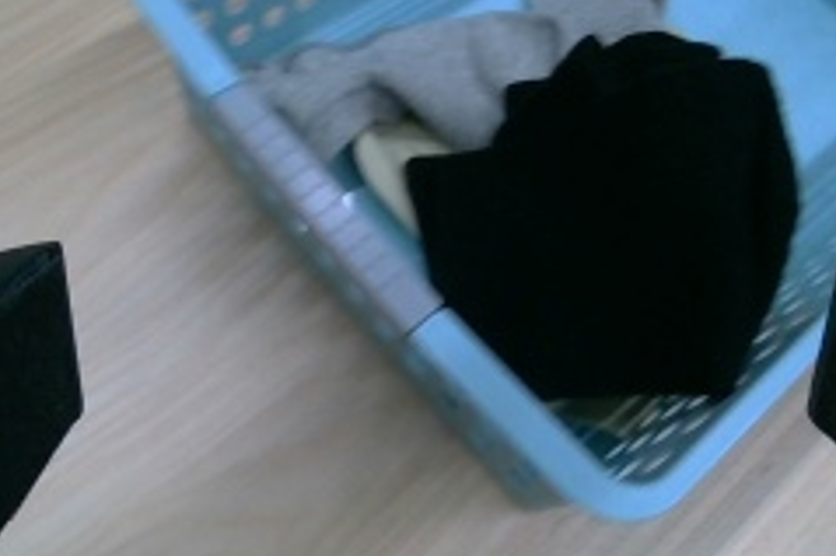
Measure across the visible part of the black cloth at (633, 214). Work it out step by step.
Actual size ≈ 11.1 cm
Endpoints: (422, 220), (796, 210)
Size in pixels = √((796 - 422)² + (220 - 210)²) = 374 px
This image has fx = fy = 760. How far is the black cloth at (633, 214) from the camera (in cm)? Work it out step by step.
Distance = focal length × actual size / size in pixels = 760 × 11.1 / 374 = 22.6 cm
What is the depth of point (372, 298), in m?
0.18
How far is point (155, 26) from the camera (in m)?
0.20
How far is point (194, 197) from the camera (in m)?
0.28
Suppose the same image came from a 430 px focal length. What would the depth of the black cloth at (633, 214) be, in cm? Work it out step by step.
Distance = focal length × actual size / size in pixels = 430 × 11.1 / 374 = 12.8 cm
